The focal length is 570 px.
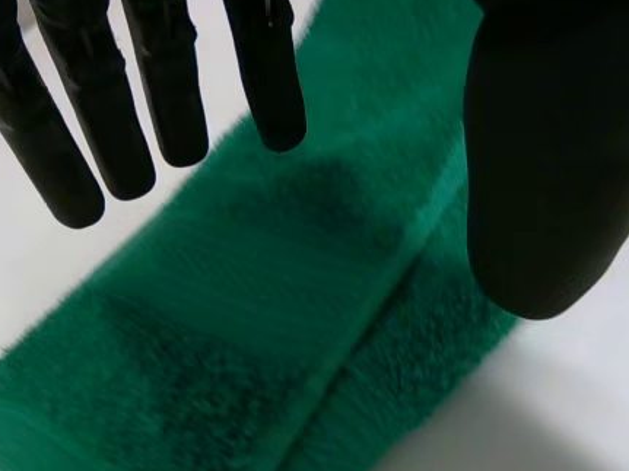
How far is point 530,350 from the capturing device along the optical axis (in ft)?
0.542

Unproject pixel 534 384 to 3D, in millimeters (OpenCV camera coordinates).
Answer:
(60, 41, 159)

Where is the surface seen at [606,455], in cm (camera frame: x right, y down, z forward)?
(7.1, 5.4, 14.3)

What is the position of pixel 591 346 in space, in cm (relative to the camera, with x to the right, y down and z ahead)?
(7.5, 3.1, 16.2)

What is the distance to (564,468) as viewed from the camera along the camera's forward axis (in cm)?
14.3

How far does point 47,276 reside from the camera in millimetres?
283

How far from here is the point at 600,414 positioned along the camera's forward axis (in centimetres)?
15.0

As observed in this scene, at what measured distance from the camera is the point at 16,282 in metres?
0.291

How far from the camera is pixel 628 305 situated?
0.167 m

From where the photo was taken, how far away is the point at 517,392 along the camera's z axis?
0.158 metres

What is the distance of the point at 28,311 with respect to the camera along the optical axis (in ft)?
0.883

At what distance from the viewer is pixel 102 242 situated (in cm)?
28.3
